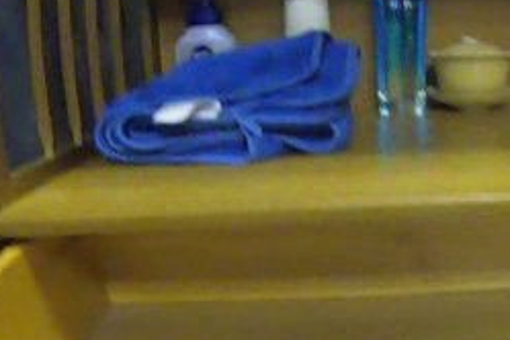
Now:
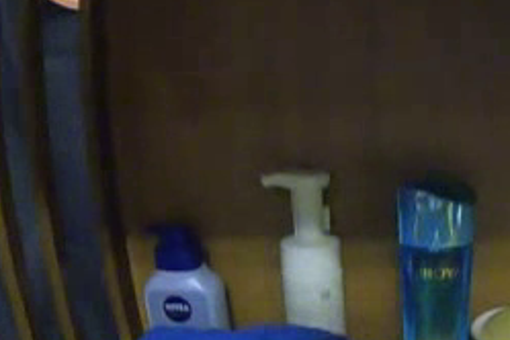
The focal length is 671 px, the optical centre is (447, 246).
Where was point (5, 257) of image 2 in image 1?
out of view
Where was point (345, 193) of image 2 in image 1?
out of view
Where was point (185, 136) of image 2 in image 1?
out of view
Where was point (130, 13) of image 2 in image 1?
out of view
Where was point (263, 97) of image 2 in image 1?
out of view
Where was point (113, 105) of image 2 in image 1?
out of view
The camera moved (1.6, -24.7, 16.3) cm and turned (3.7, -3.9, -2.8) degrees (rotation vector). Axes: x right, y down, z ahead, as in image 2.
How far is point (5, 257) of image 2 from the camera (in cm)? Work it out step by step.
Match in image 1: out of view, so can't triangulate
Depth by eye ≈ 36.0 cm
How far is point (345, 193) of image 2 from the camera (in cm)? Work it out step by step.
Match in image 1: out of view, so can't triangulate
Depth by eye ≈ 51.4 cm
